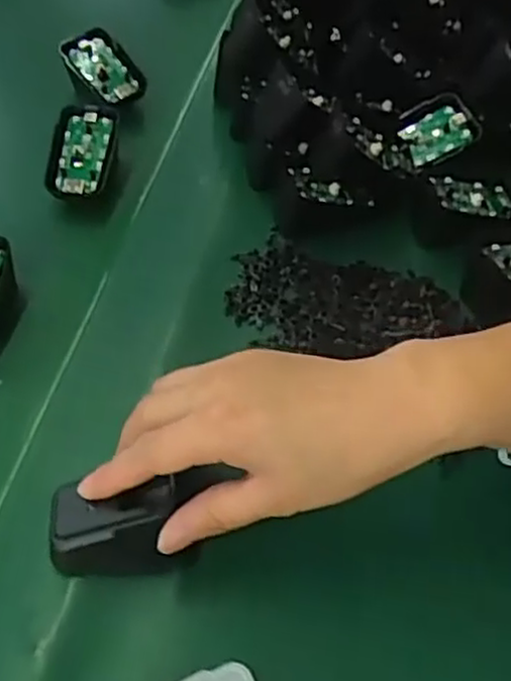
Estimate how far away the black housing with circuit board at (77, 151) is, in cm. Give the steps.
Edges: (81, 107), (81, 198)
Real size ≈ 6.4 cm
Size in the image = 198 - 107 = 91 px
Focal length ≈ 740 px
Depth = focal length * real size / size in the image = 740 * 6.4 / 91 = 52.0 cm
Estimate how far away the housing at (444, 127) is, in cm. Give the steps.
Edges: (403, 150), (471, 112)
Real size ≈ 5.3 cm
Size in the image = sqrt((471 - 403)^2 + (150 - 112)^2) = 78 px
Depth = focal length * real size / size in the image = 740 * 5.3 / 78 = 50.3 cm
